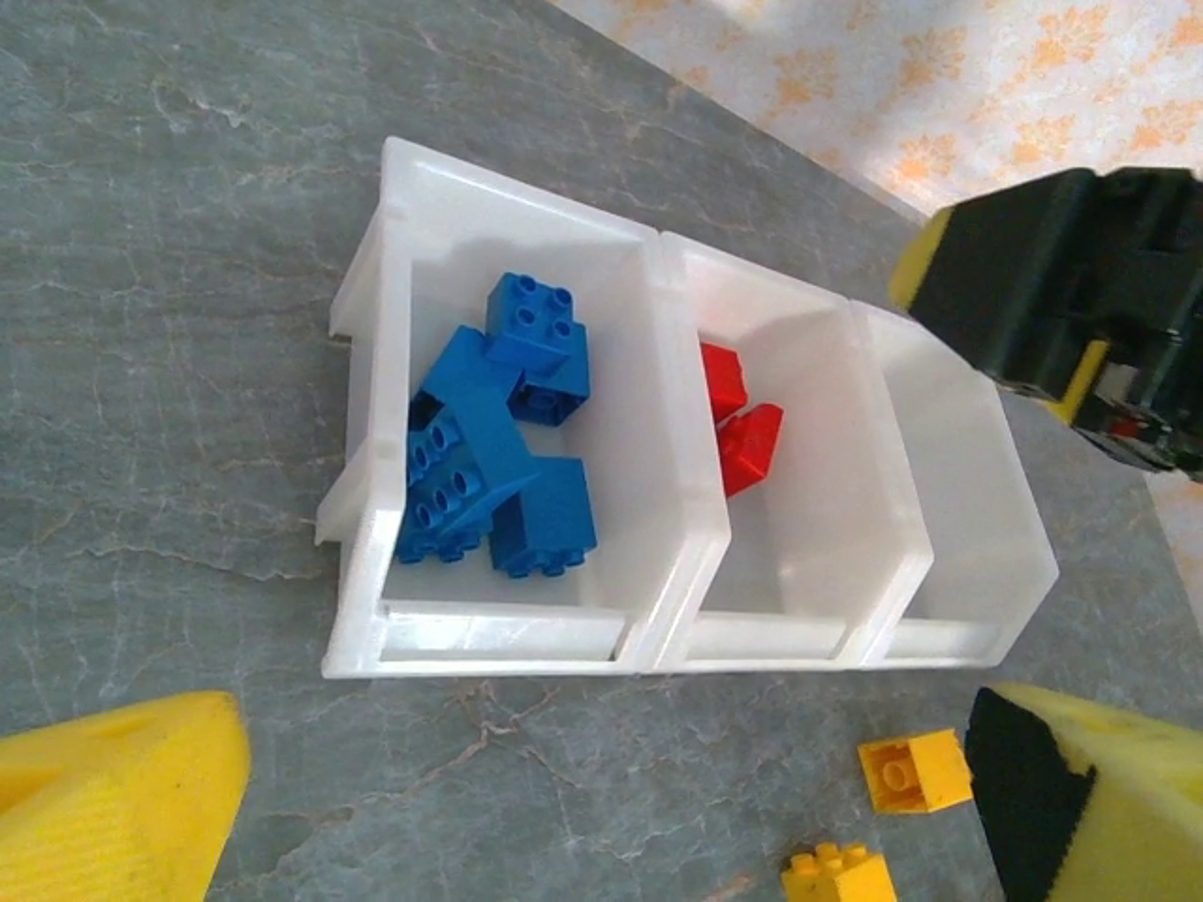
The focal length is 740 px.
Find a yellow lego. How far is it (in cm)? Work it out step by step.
Pixel: (916, 775)
Opposite edges: (909, 737), (922, 811)
Size in pixels = sqrt((922 - 909)^2 + (811 - 737)^2) = 75 px
True size: about 3.4 cm
Depth = focal length * true size / size in pixels = 740 * 3.4 / 75 = 33.5 cm
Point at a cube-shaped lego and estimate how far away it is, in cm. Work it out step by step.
Pixel: (529, 318)
Opposite edges: (530, 277), (530, 373)
Size in pixels = 373 - 277 = 96 px
True size: about 3.9 cm
Depth = focal length * true size / size in pixels = 740 * 3.9 / 96 = 30.1 cm
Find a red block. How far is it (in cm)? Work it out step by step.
Pixel: (745, 436)
Opposite edges: (733, 494), (754, 408)
Size in pixels = sqrt((754 - 733)^2 + (494 - 408)^2) = 89 px
True size: about 4.5 cm
Depth = focal length * true size / size in pixels = 740 * 4.5 / 89 = 37.4 cm
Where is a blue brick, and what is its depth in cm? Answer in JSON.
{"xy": [546, 534], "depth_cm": 28.4}
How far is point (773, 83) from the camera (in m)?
0.573
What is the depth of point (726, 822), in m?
0.315
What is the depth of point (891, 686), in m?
0.401
